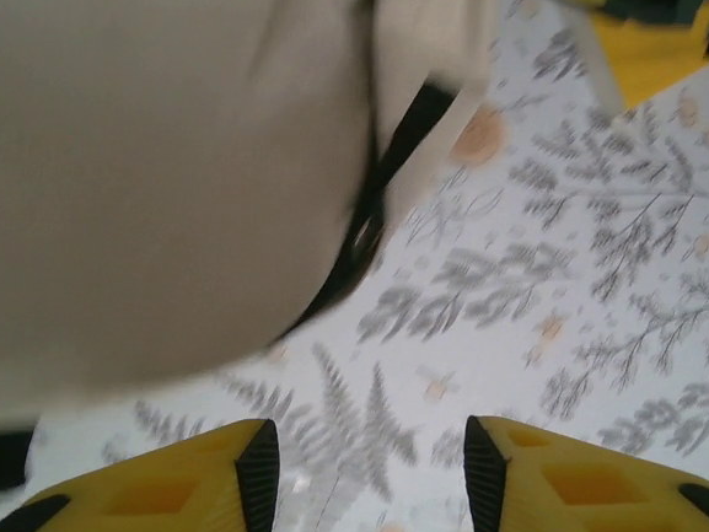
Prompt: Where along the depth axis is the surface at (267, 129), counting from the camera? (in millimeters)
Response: 182

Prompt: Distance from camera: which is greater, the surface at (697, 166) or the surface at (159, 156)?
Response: surface at (697, 166)

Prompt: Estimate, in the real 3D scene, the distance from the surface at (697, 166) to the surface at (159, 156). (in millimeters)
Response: 254

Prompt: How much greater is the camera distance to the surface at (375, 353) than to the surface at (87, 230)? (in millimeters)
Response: 33

